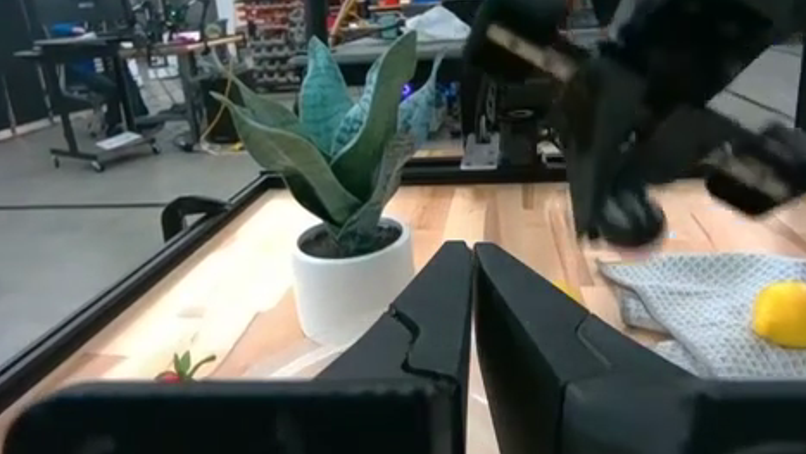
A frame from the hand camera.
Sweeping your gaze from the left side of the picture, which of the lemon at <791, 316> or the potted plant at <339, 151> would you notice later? The lemon
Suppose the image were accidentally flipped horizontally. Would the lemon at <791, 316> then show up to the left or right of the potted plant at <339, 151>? Left
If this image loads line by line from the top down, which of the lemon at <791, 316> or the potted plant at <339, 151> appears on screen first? The potted plant
